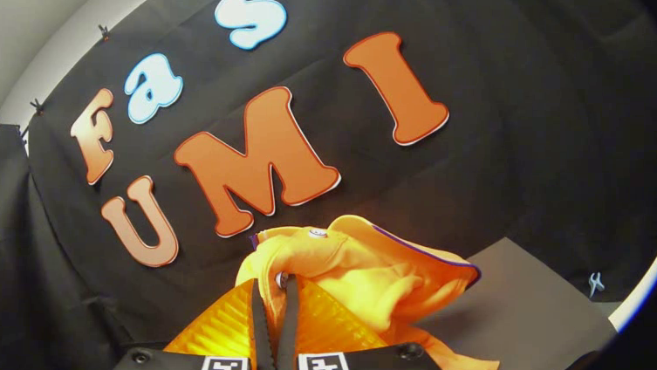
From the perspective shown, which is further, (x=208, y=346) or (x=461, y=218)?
(x=461, y=218)

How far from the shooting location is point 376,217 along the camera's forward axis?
26.24 inches

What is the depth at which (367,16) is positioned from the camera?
26.49 inches

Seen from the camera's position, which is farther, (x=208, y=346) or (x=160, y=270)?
(x=160, y=270)

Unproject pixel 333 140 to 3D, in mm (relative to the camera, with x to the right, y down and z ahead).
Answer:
(14, -123, 682)

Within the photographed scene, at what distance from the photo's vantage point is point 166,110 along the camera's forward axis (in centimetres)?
76.6

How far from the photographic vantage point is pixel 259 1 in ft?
2.334

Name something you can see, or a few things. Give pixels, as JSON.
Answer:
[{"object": "orange garment", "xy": [372, 273]}]

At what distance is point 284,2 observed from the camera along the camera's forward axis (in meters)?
0.701

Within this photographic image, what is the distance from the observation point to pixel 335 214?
0.681 meters

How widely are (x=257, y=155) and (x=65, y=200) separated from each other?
997 mm

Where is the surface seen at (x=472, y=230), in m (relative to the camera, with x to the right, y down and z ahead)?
(0.357, 0.132, 0.632)

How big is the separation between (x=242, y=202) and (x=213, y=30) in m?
0.640

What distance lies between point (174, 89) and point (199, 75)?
9.9 centimetres

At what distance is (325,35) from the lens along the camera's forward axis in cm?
68.3

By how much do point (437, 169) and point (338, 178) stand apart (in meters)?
0.240

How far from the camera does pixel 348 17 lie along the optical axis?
2.222ft
